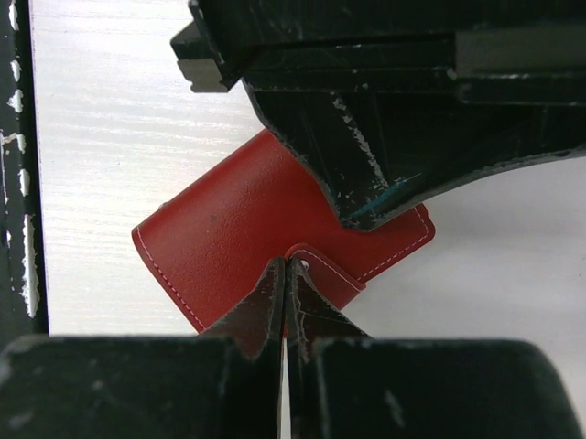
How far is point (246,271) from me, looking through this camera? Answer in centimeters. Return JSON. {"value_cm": 15.3}
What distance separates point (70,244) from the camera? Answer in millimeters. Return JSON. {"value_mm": 175}
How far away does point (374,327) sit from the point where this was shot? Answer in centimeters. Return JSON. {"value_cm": 18.8}
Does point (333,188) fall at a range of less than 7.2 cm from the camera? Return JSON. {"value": false}
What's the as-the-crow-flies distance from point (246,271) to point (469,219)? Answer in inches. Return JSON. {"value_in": 4.1}
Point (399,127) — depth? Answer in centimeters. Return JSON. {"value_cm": 9.9}
